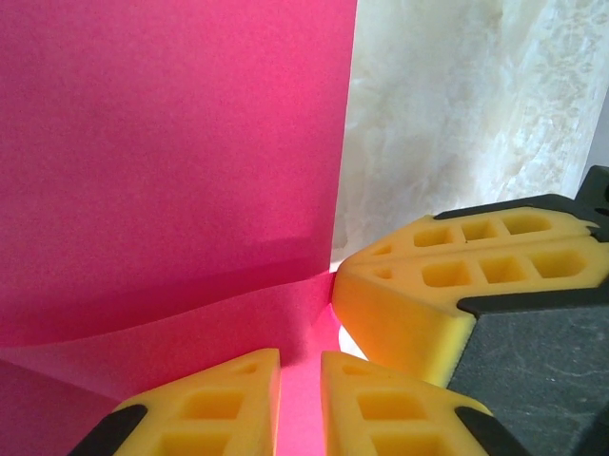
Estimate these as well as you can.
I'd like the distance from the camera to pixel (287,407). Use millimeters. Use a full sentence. From the viewpoint of this photo, pixel (287,407) is 114 millimeters away.
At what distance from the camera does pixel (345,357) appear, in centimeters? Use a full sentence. Pixel (345,357) appears at a camera distance of 8.5 centimeters.
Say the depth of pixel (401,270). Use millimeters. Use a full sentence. The z-distance from the camera to pixel (401,270) is 88 millimeters.
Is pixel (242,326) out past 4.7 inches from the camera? nope
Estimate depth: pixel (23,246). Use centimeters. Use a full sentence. The camera is separated from pixel (23,246) by 6.0 centimeters.
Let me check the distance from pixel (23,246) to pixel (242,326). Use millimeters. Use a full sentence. The direct distance between pixel (23,246) and pixel (242,326) works out to 47 millimeters.
